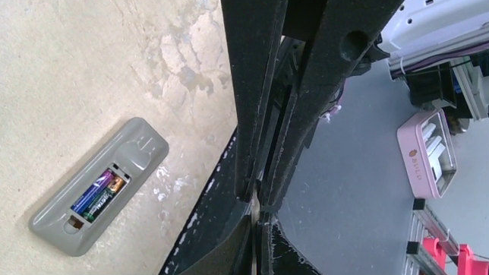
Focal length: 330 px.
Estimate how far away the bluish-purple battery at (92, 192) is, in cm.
26.2
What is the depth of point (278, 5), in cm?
9.0
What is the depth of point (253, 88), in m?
0.108
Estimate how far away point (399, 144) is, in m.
0.776
